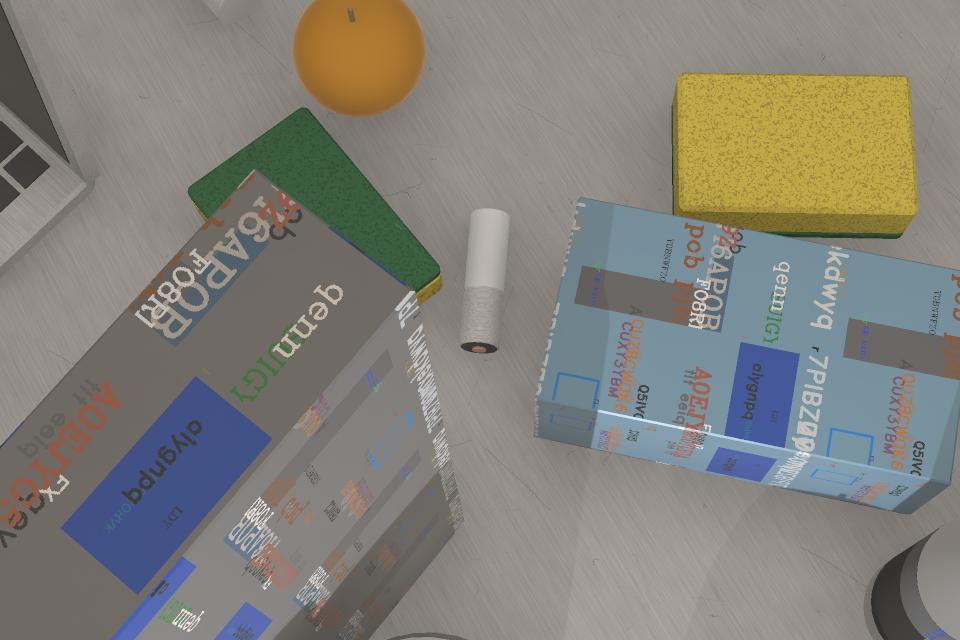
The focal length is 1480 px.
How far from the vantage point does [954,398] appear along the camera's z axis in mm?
597

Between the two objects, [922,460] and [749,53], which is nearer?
[922,460]

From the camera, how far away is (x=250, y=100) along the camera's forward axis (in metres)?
0.722

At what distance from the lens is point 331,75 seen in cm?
67.2

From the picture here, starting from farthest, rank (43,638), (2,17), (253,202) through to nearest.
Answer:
(2,17) → (253,202) → (43,638)

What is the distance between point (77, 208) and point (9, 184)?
3.3 centimetres

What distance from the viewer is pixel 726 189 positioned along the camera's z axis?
2.183ft

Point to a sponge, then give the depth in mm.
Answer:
(795,153), 670 mm

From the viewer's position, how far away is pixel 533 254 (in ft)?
2.275

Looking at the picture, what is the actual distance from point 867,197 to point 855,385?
0.105m

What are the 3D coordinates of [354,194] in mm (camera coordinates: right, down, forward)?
(-58, -58, 677)

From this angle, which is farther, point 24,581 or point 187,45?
point 187,45

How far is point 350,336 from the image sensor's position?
1.159 feet

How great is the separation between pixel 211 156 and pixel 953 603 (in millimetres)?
396

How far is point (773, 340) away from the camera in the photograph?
607 mm

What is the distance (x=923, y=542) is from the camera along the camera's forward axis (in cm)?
56.4

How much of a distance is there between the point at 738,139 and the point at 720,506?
0.166 metres

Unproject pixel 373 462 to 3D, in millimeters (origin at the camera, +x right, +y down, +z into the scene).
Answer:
(-31, 42, 435)
